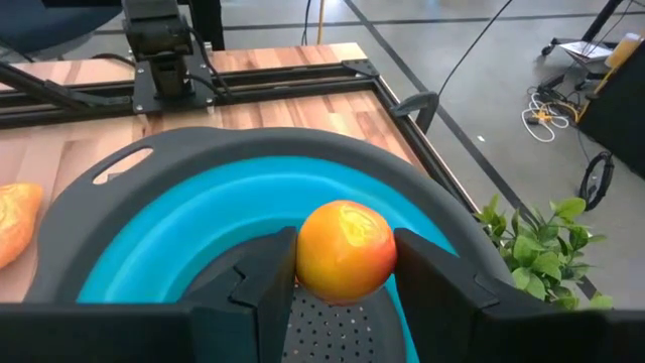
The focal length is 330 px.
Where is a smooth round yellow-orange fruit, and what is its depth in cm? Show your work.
Position in the image: (346, 256)
Edge pixels: (346, 201), (346, 304)
Apparent size = 304 − 201 = 103 px
Real size ≈ 3.1 cm
Distance from the camera = focal length × real size / apparent size = 330 × 3.1 / 103 = 9.9 cm
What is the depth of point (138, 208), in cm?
16.2
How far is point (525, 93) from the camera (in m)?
2.31
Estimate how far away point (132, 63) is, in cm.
60.5
